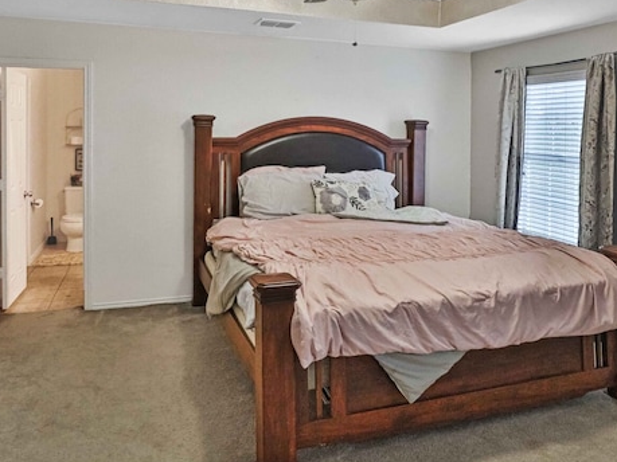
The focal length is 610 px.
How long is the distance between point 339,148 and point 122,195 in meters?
1.84

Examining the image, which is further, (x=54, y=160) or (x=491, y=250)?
(x=54, y=160)

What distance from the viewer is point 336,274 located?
2845 millimetres

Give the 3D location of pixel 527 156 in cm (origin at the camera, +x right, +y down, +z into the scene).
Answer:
(185, -63, 509)

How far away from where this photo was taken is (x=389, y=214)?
463cm

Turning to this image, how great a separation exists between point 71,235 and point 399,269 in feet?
17.2

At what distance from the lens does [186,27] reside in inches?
185

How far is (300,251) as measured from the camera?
3.39m

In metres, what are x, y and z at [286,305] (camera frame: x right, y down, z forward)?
(-0.09, 0.30, 2.44)

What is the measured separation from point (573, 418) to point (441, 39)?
10.7 feet

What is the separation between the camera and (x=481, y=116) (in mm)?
5674

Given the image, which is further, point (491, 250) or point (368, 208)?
point (368, 208)

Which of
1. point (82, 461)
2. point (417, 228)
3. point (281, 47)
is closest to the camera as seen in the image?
point (82, 461)

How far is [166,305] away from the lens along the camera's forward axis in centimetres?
494

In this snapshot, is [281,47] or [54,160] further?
[54,160]

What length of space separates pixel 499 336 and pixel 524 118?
290cm

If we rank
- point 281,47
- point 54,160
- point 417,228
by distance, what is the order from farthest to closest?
point 54,160
point 281,47
point 417,228

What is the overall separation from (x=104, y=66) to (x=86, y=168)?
2.59 feet

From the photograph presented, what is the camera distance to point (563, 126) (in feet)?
15.3

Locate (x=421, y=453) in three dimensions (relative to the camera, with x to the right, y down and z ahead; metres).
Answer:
(0.49, 0.97, 2.64)

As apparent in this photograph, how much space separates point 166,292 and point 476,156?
3.14 metres

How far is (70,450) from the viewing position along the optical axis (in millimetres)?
2687

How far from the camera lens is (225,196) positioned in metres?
4.99
